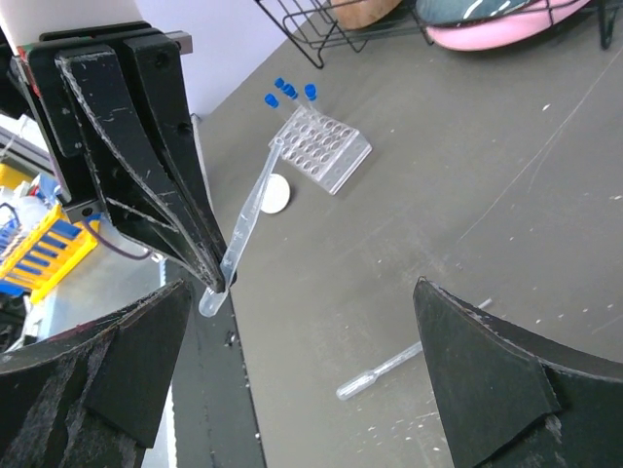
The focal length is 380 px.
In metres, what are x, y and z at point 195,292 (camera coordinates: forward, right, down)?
(0.540, -0.165, 0.079)

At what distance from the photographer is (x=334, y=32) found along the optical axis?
62.6cm

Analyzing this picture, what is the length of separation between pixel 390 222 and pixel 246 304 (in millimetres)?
205

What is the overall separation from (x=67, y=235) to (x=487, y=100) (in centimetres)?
83.8

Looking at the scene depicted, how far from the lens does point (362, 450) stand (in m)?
0.31

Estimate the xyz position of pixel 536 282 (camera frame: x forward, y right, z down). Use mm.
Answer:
(292, 174, 35)

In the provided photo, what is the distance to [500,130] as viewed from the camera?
370mm

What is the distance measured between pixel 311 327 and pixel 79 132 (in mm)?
287

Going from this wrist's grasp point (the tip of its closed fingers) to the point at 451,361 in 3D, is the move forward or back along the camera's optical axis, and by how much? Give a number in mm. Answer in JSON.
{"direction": "back", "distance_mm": 35}

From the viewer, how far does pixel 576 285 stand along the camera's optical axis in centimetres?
27.6

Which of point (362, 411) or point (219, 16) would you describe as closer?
point (362, 411)

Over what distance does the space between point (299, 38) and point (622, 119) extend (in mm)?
556

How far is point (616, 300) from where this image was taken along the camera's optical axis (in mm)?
258

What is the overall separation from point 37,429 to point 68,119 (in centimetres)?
15.2

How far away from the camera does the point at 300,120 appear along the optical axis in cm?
52.0

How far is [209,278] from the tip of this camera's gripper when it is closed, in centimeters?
6.6

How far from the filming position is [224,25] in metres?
0.73

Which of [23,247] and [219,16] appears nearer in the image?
[219,16]

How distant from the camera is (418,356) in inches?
12.65

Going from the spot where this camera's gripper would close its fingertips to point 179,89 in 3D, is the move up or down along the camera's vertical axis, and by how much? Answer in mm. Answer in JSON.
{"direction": "up", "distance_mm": 92}

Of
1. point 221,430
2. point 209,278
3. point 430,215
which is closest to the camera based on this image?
point 209,278

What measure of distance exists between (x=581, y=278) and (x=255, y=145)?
1.607ft

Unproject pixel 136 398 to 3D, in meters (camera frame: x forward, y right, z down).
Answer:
(0.103, -0.048, 0.044)

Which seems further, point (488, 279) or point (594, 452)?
point (488, 279)

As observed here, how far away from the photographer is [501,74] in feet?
1.30

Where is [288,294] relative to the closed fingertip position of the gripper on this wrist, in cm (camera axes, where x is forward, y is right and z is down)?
(29.0, -2.2, 4.6)

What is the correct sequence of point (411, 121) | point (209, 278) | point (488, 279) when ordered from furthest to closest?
point (411, 121) → point (488, 279) → point (209, 278)
